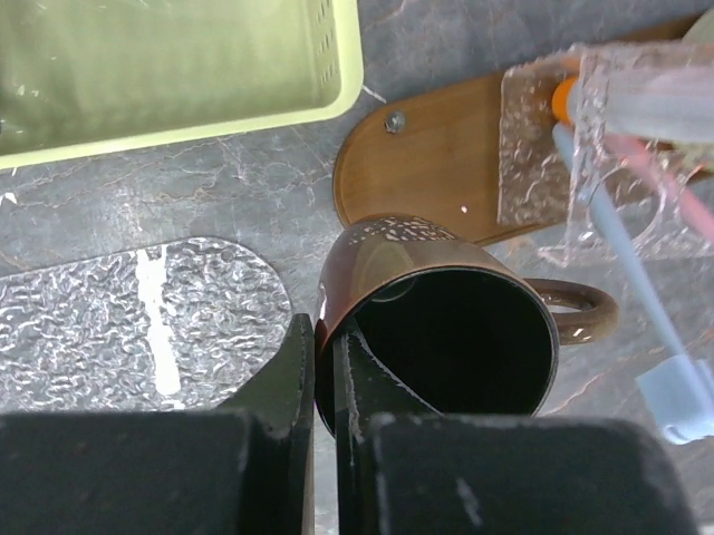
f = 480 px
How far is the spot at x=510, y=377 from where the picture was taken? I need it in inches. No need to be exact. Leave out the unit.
6

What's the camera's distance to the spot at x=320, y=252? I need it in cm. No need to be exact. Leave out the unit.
32

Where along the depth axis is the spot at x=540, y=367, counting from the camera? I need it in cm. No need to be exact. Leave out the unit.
14

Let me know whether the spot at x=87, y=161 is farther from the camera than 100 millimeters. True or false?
true

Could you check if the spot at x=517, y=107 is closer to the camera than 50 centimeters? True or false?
true

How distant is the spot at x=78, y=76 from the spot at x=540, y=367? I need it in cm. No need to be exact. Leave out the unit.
29

